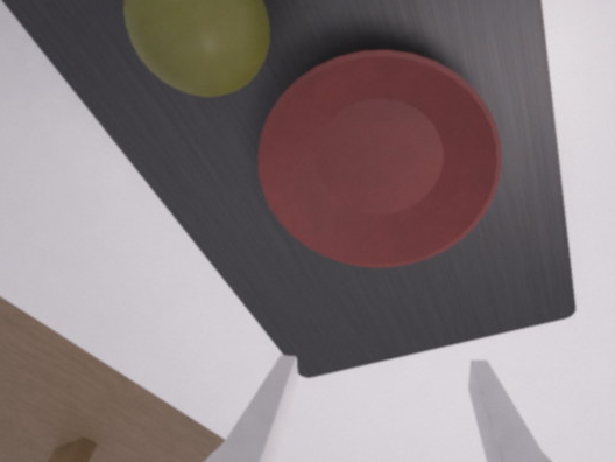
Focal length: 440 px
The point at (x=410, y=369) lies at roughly 417 millimeters from the camera.
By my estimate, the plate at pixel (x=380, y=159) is 281 millimeters from the camera.
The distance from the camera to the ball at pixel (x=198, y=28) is 194 millimeters.
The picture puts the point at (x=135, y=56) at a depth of 268 millimeters.
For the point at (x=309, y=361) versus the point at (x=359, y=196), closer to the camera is the point at (x=359, y=196).
